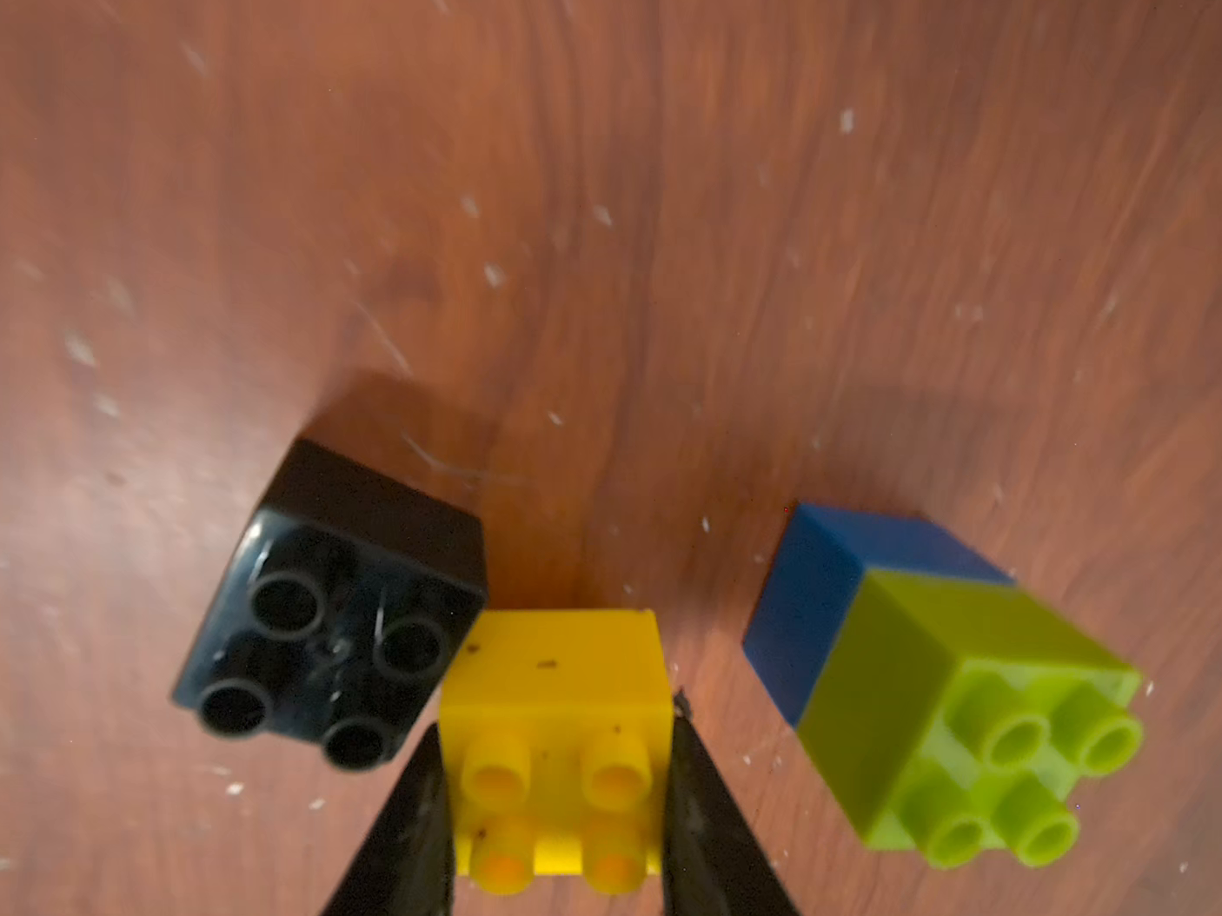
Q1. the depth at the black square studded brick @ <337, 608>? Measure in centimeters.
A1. 7.4 centimeters

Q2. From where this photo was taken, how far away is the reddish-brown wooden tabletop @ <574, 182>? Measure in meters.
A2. 0.081 meters

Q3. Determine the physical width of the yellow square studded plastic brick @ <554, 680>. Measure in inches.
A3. 1.2 inches

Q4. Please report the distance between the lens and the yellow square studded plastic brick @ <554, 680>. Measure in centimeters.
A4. 8.1 centimeters

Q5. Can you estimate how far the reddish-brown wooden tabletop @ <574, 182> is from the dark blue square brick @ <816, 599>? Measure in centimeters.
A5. 7.3 centimeters

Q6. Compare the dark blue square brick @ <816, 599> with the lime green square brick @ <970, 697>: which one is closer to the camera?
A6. The lime green square brick

